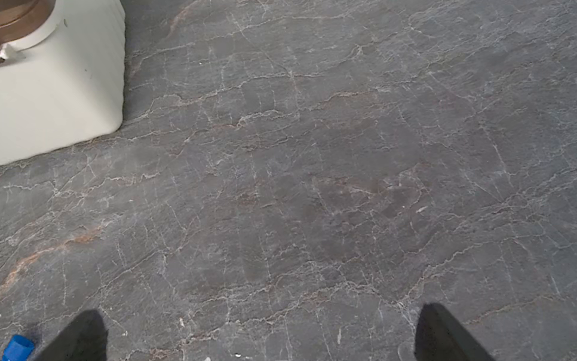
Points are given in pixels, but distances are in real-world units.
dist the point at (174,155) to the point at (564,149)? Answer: 0.311 meters.
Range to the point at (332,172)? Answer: 0.332 meters.
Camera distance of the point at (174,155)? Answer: 0.356 meters.
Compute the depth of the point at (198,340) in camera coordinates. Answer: 0.290 meters.
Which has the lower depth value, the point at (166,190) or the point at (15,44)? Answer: The point at (15,44).
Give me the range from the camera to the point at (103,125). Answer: 0.355 meters.
